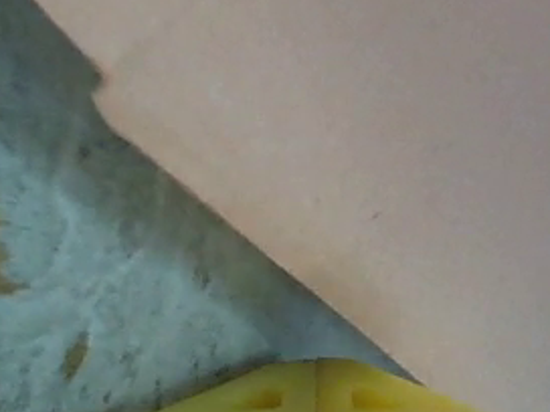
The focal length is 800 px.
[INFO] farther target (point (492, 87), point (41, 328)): Point (492, 87).
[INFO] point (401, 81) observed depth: 8.4cm.
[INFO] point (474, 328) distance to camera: 10.8cm.
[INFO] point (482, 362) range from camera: 11.3cm.
